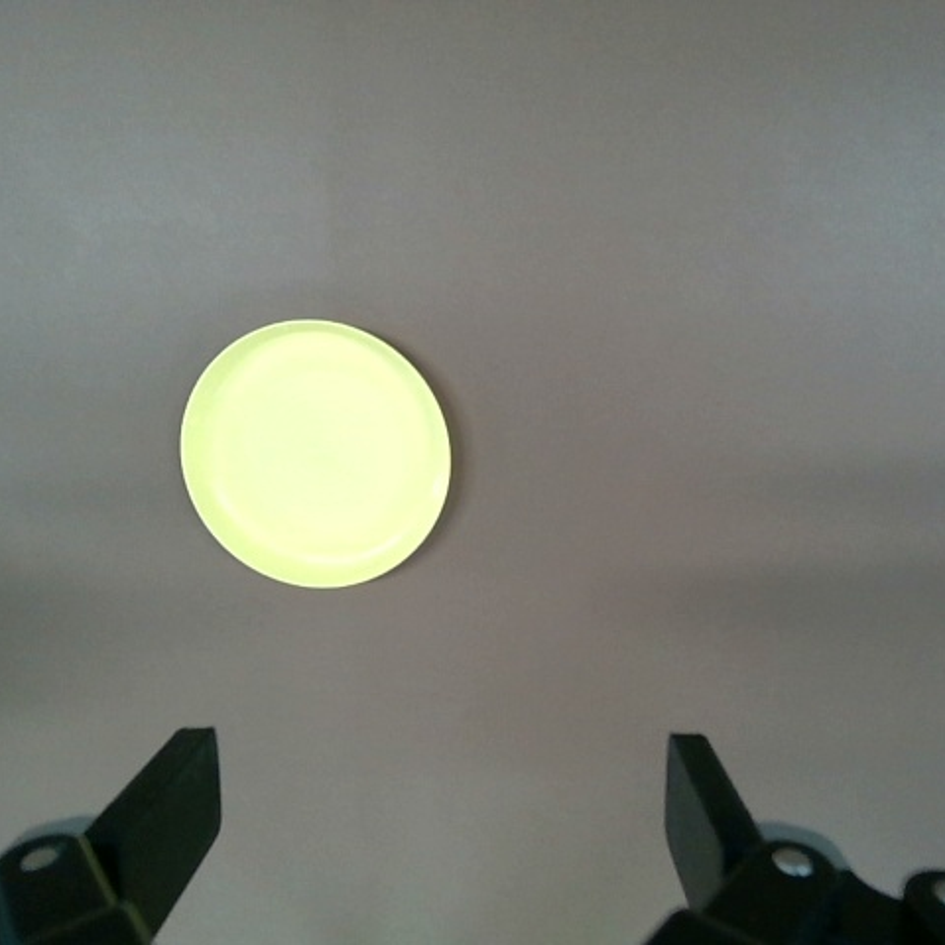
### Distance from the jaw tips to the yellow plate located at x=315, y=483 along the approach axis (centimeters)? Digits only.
37.5

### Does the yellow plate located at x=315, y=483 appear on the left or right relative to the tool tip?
left

